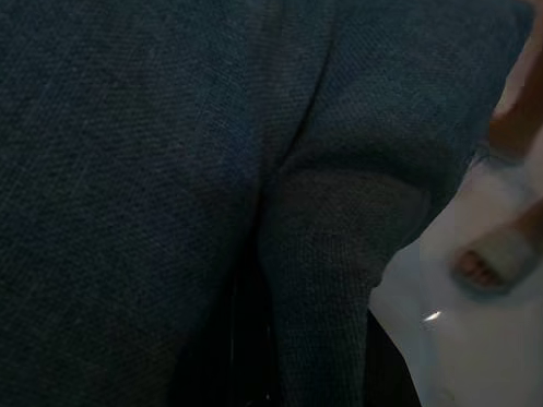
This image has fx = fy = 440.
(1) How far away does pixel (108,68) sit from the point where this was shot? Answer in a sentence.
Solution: In camera coordinates, pixel (108,68) has a depth of 72 millimeters.
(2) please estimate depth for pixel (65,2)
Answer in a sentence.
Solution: Pixel (65,2) has a depth from the camera of 71 millimeters.
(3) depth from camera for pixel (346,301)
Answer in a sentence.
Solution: The camera's distance to pixel (346,301) comes out to 66 millimeters.
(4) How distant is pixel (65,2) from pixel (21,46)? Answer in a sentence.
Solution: The 3D distance between pixel (21,46) and pixel (65,2) comes to 11 millimeters.
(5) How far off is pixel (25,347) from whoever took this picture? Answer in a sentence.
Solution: Pixel (25,347) sits 61 millimeters from the camera.
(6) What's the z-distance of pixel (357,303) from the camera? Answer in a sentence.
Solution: Pixel (357,303) appears at a camera distance of 66 millimeters.
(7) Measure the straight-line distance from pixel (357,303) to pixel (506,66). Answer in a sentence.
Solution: A string stretched from pixel (357,303) to pixel (506,66) would measure 79 millimeters.
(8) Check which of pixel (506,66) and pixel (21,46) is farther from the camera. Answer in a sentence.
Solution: Comparing how far pixel (506,66) and pixel (21,46) are from the camera, the farther is pixel (506,66).
